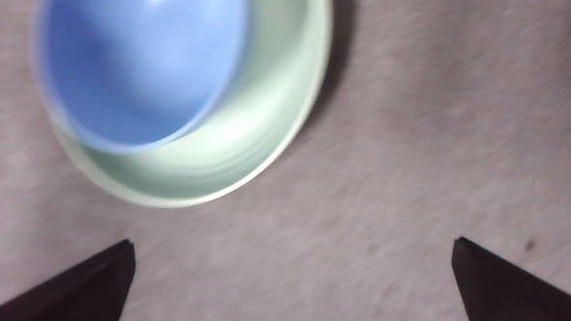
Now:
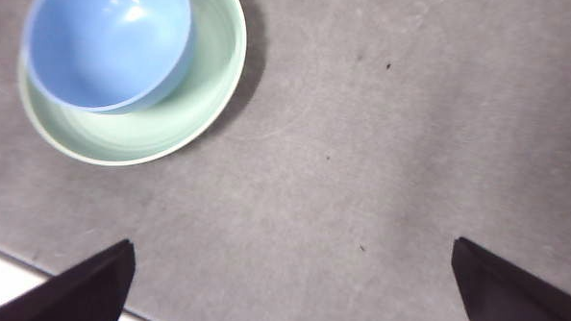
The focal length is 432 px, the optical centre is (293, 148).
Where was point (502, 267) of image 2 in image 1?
on the gripper
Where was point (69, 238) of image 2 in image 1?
hidden
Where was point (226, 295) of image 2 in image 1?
out of view
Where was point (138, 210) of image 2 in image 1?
hidden
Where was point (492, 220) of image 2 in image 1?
[543, 181]
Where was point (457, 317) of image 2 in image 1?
hidden
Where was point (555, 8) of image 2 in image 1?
out of view
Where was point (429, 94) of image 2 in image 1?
[424, 21]
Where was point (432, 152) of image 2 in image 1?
[442, 103]
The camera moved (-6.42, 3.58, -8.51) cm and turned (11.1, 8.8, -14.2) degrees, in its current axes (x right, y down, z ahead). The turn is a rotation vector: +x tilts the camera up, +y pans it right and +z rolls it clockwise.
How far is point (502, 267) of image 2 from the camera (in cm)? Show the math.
In image 1: it moves with the camera, so can't triangulate
Depth by eye: about 10.1 cm
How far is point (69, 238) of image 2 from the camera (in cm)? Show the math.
In image 1: hidden, so can't triangulate
Depth by eye: about 35.9 cm
